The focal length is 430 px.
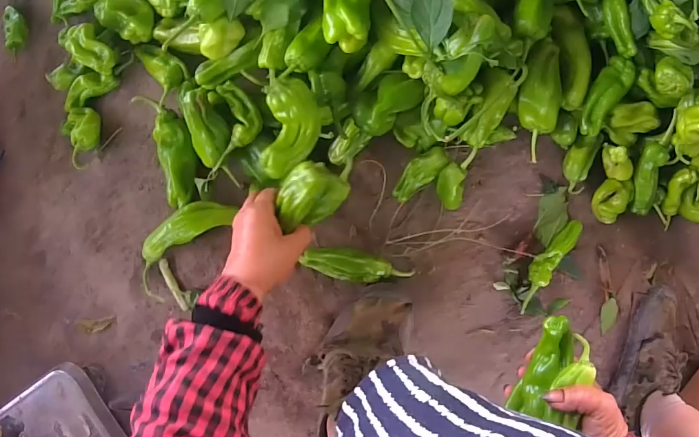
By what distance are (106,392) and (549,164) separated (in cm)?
69.7

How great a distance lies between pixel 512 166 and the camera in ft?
1.682

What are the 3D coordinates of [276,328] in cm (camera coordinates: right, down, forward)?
(-8.9, 12.8, 49.1)

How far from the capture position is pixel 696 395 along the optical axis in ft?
1.485

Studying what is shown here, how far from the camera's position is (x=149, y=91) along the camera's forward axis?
0.501m

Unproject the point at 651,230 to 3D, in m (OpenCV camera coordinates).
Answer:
(0.459, 0.002, 0.533)

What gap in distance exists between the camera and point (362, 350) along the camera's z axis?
46.2cm

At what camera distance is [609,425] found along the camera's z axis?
259 mm

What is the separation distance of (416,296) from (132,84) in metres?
0.479

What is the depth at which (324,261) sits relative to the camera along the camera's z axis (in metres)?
0.496

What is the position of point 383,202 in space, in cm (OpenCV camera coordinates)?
(4.1, -1.9, 51.8)

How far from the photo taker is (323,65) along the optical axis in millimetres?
431

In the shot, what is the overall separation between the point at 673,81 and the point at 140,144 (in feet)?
2.133

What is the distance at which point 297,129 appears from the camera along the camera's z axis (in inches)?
16.34

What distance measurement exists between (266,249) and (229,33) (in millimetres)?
234

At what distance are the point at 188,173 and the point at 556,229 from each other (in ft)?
1.565

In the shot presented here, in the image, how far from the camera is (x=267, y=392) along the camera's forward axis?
48.8cm
